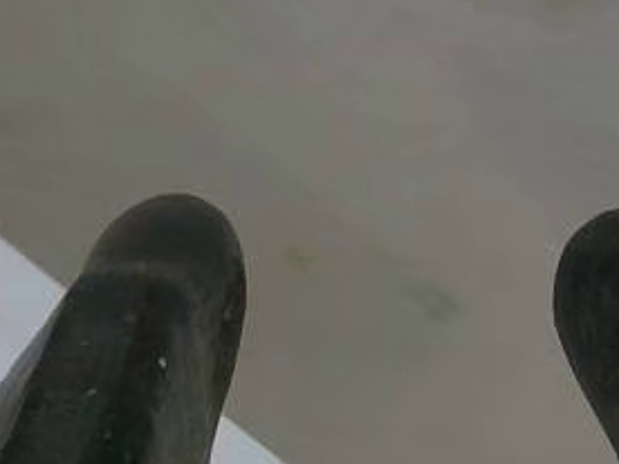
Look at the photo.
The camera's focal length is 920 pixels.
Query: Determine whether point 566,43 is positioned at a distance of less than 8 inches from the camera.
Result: No
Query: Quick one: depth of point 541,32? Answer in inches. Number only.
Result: 15.5
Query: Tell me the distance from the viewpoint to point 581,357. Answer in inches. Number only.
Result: 3.9
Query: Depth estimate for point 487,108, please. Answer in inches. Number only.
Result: 16.4
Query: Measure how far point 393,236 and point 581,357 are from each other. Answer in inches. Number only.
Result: 14.3
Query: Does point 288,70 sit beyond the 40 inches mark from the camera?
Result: No
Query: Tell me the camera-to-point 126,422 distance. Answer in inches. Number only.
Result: 2.5
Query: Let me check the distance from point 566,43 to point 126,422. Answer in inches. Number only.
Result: 14.3
